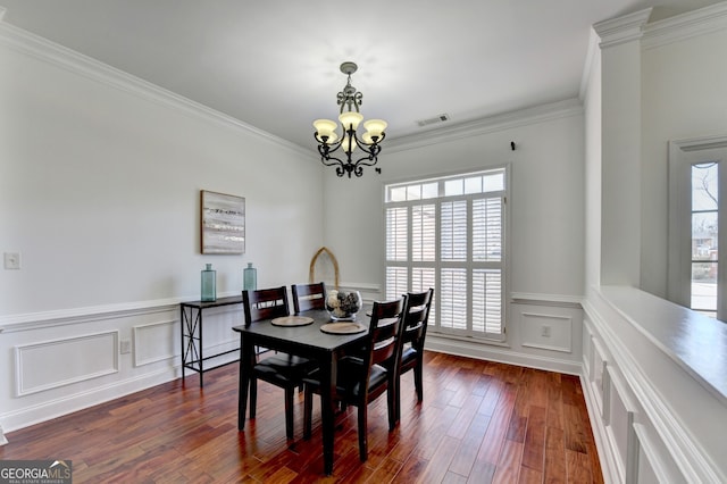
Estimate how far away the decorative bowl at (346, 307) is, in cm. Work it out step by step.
Edge pixels: (325, 305), (362, 305)
Real size ≈ 29.1 cm
Size in the image = 362 - 325 = 37 px
Focal length ≈ 320 px
Distance = focal length · real size / size in the image = 320 · 29.1 / 37 = 251.7 cm
